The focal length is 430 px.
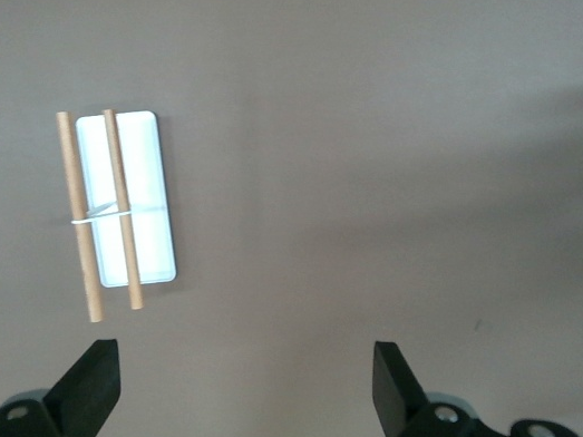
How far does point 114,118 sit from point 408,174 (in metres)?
0.40

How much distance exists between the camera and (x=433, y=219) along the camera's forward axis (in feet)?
2.11

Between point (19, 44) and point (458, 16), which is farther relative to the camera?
point (458, 16)

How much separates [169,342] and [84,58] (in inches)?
16.51

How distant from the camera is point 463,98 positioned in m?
0.62

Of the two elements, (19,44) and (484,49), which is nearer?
(19,44)

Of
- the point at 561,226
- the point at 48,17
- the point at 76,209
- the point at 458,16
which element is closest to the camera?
the point at 76,209

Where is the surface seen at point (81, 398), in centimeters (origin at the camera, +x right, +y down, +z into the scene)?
(-6.0, 5.1, 12.2)

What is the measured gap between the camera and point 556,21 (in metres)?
0.61

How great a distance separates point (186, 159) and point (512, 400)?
632mm

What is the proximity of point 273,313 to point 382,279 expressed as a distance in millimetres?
170

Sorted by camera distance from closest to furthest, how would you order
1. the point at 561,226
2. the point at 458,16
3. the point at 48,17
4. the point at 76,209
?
the point at 76,209 → the point at 48,17 → the point at 458,16 → the point at 561,226

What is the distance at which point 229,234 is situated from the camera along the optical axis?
62.0 cm

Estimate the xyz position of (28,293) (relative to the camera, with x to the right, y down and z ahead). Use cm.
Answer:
(-38.0, 10.9, 60.8)

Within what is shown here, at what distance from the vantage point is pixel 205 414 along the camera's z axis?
0.67 m

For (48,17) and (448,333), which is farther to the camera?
(448,333)

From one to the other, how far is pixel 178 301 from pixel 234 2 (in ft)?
1.40

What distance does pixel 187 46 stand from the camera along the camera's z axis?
57.0cm

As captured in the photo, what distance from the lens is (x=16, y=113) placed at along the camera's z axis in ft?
1.85

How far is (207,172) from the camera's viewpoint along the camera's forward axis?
60.1cm

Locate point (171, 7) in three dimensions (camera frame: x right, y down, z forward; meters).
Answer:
(-0.161, -0.282, 0.559)

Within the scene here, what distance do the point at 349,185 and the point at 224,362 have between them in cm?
32.4

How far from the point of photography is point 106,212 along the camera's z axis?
21.86 inches
